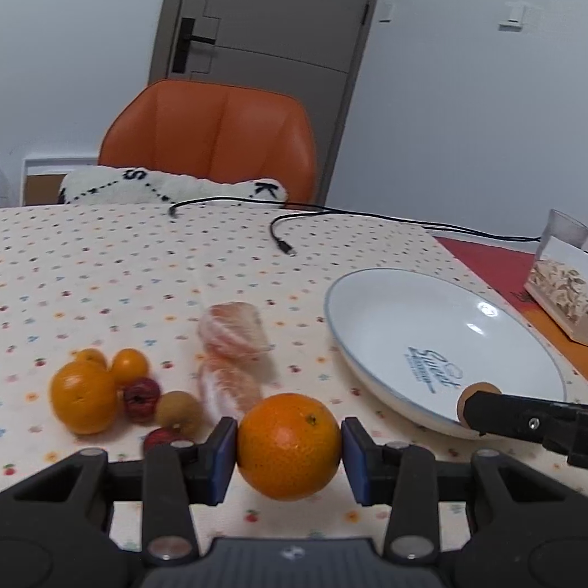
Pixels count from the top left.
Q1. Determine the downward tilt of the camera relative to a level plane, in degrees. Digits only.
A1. 28

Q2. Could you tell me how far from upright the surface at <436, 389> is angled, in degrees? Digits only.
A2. 89

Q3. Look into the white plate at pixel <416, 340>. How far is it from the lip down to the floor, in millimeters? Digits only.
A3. 33

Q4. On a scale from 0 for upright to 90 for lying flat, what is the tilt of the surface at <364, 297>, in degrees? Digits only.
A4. 50

